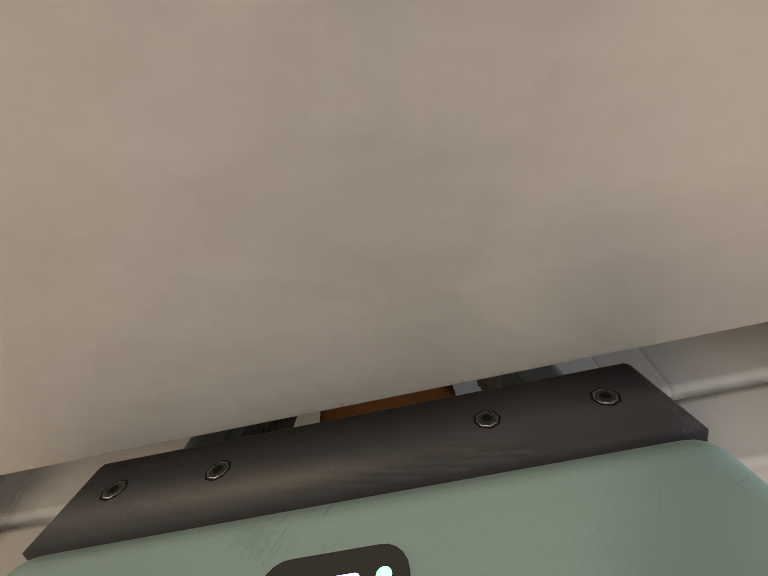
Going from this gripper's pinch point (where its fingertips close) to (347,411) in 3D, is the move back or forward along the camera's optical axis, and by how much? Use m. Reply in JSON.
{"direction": "back", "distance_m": 0.057}

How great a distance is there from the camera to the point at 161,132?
0.101ft

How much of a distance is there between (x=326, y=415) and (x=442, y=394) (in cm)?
4.1

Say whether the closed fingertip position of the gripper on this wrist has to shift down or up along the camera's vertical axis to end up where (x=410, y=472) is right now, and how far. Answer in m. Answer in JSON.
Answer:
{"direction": "down", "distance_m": 0.018}

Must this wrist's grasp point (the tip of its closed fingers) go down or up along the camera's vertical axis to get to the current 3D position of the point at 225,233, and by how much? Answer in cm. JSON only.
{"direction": "up", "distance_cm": 1.7}

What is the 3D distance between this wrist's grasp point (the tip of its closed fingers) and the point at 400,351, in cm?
13.3

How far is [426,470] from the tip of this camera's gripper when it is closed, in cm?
12.9

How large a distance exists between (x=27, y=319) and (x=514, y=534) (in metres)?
0.063

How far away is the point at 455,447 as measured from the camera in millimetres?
61

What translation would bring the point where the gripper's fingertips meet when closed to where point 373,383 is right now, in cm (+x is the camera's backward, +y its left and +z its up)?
(12.8, -0.1, -0.3)

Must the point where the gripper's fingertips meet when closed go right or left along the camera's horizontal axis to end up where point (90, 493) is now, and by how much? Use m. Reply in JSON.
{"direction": "left", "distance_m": 0.054}

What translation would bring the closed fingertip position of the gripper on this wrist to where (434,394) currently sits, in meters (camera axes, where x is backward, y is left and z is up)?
(0.059, -0.020, -0.025)

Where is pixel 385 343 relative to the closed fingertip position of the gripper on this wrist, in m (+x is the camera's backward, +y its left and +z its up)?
(0.134, -0.003, 0.004)

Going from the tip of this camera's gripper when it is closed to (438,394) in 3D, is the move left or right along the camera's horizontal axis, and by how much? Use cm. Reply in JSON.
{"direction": "right", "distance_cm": 2.1}

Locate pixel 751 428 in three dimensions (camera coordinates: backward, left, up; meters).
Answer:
(-0.144, -0.144, -0.055)

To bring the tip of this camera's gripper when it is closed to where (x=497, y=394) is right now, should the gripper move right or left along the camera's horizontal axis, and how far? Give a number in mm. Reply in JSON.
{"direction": "right", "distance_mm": 24}

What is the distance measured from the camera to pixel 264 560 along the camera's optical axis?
0.161 feet

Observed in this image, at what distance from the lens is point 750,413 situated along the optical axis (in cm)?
14.8

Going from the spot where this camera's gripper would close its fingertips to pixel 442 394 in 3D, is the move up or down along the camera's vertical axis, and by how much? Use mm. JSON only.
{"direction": "down", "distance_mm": 25}
